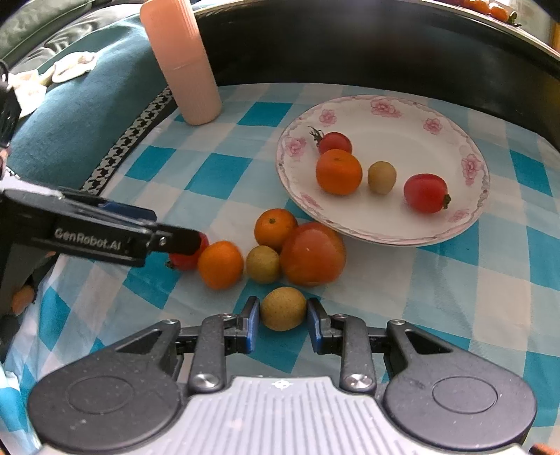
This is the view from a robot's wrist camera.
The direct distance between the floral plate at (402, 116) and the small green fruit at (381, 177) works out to 105mm.
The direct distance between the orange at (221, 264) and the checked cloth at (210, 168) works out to 134mm.
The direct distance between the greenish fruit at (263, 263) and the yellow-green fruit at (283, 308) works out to 45mm.
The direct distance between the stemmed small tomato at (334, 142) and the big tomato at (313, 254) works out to 109mm.
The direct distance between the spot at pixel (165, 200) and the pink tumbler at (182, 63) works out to 163mm.
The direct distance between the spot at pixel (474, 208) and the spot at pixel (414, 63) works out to 205mm.
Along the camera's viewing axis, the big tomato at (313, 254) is 155mm out.
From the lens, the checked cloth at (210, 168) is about 262mm away.
